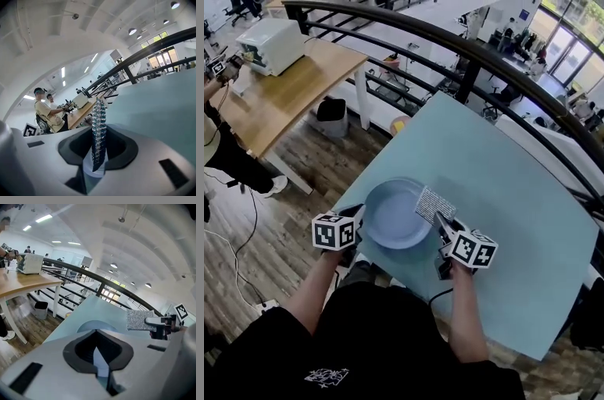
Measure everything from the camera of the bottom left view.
1. Distance of the spot at <99, 325> from the lens, in mm? Format: JSON
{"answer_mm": 306}
2. What depth would a depth sensor at the camera report for the plate at pixel <94, 326>, in mm? Format: JSON
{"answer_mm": 288}
3. Range to the scrubber at pixel <141, 319>, in mm? Format: JSON
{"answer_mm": 201}
4. Q: distance between the scrubber at pixel <141, 319> and the spot at <108, 251>, in mm? Format: JSON
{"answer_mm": 5720}
5. How far is the spot at <125, 282> from where the picture was taken, in mm? Format: JSON
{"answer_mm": 6972}
6. Can you tell how far the spot at <108, 251> is from the camera, in mm? Format: JSON
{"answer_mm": 3883}
